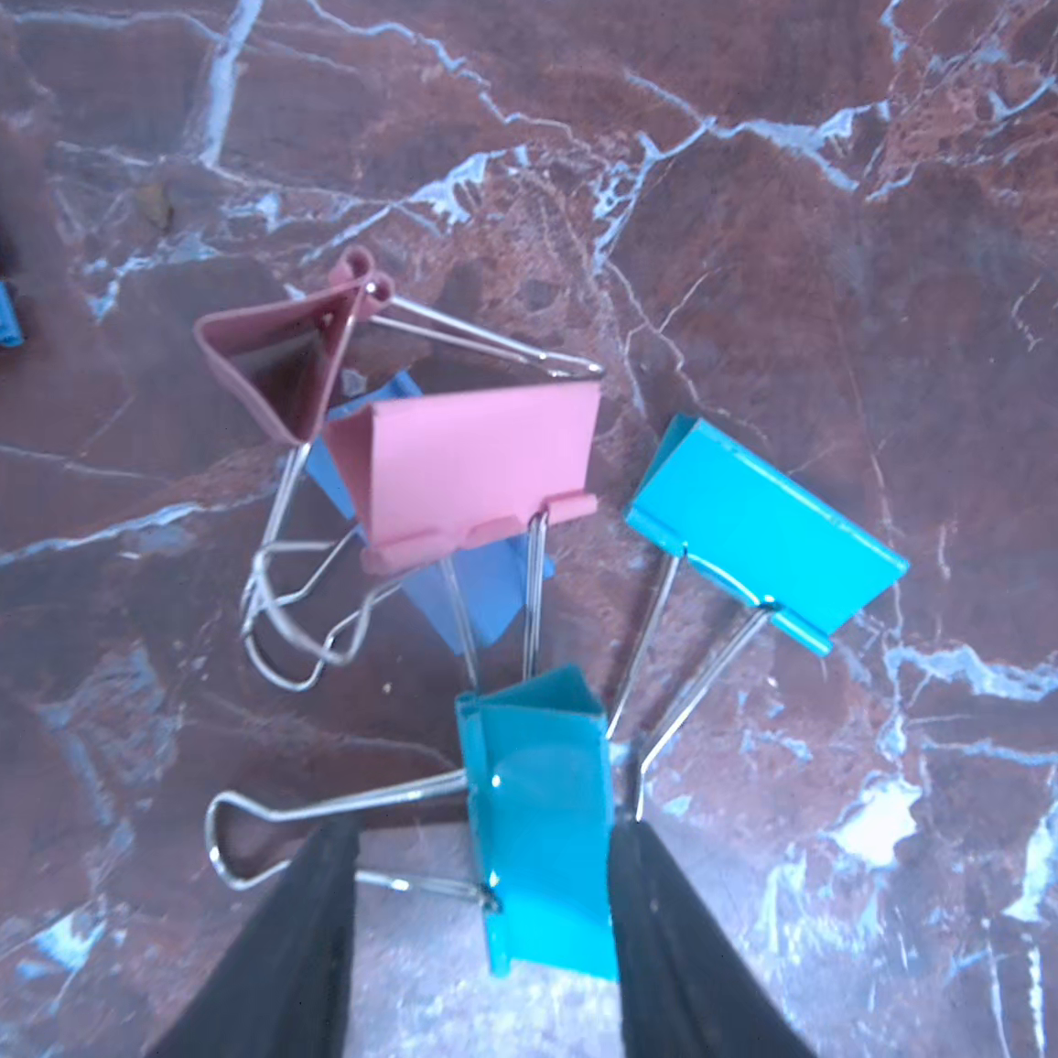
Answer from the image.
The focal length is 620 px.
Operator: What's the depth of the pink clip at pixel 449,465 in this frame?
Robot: 10.1 cm
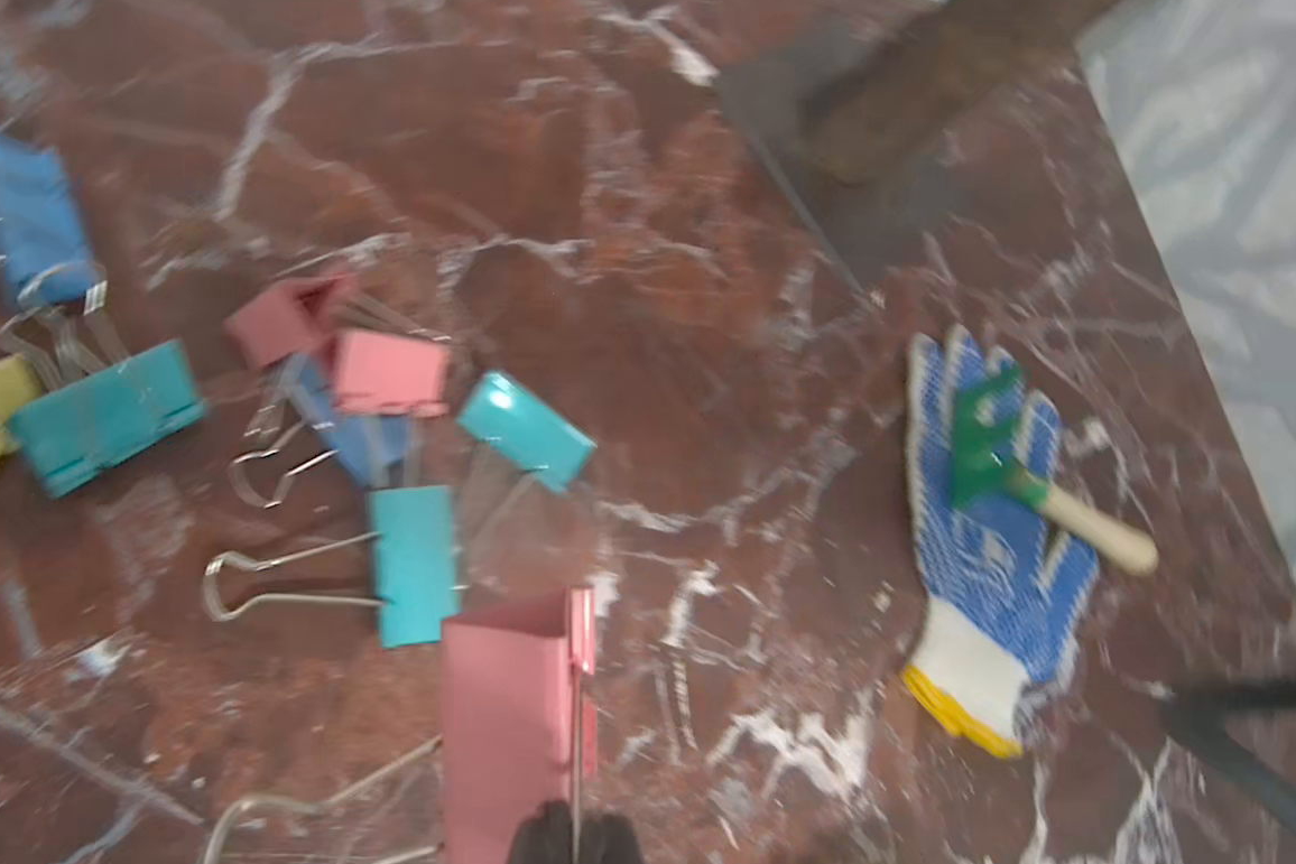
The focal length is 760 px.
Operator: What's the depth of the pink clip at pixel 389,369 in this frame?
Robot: 27.2 cm
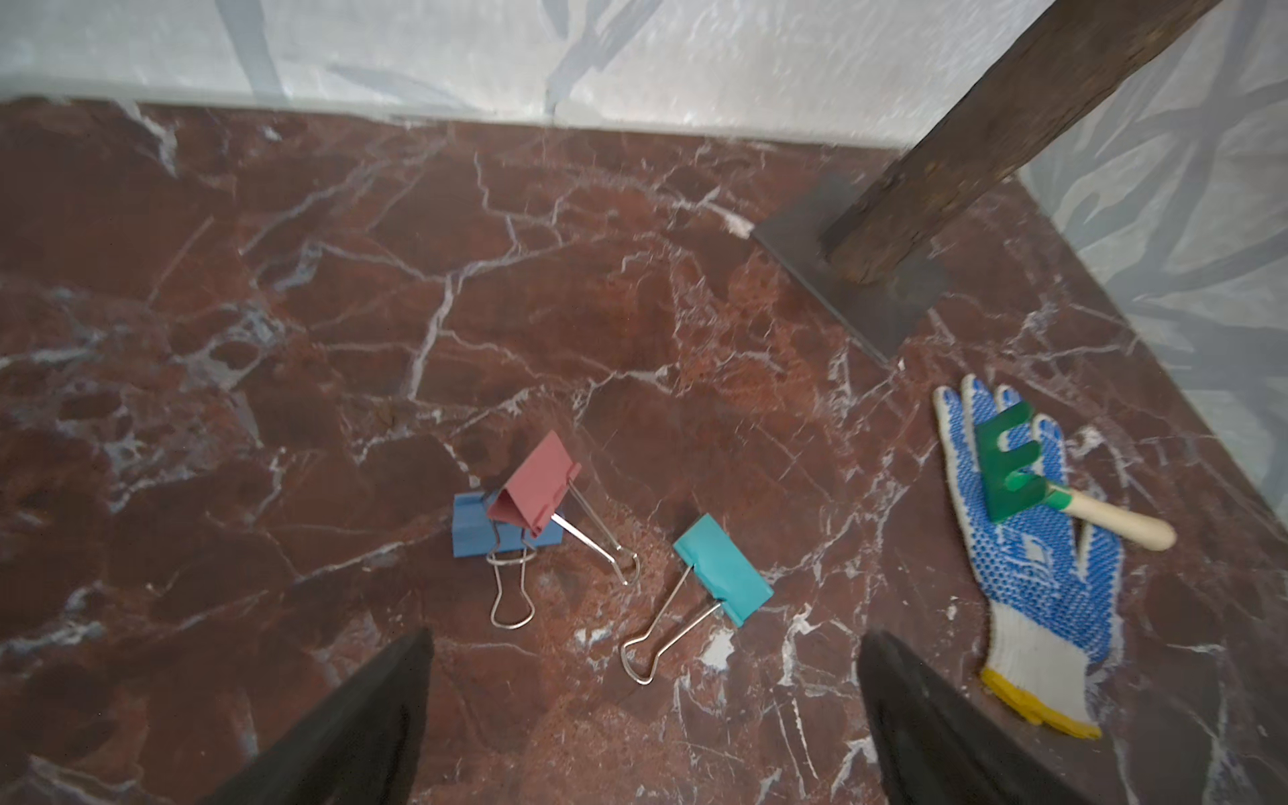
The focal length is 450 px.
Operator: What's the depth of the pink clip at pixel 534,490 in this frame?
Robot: 20.8 cm
